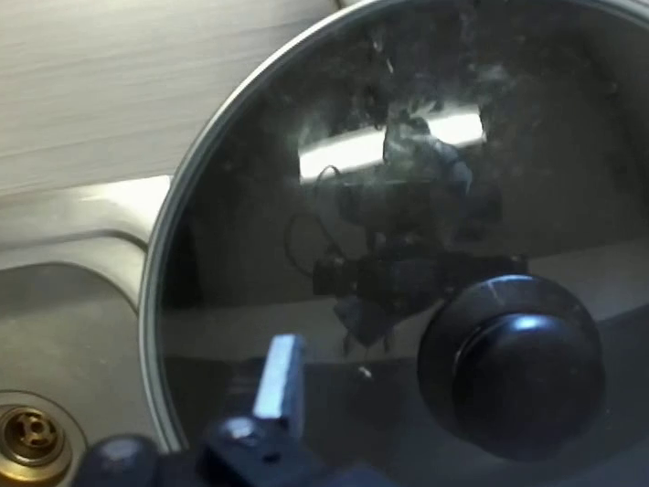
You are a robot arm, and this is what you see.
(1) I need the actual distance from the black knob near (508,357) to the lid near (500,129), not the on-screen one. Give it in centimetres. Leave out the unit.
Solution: 7.7
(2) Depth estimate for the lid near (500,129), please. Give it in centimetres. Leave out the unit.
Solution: 21.8
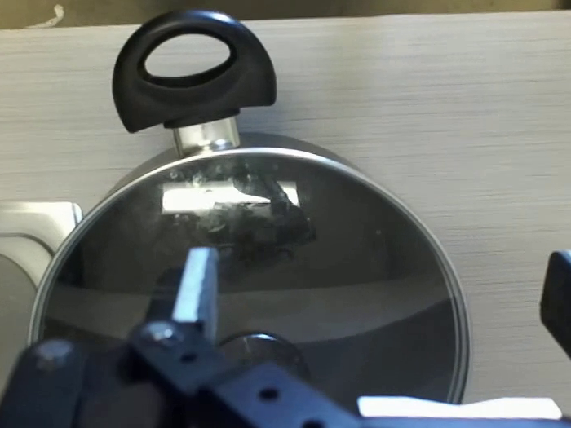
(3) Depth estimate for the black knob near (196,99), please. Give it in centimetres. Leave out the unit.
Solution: 29.9
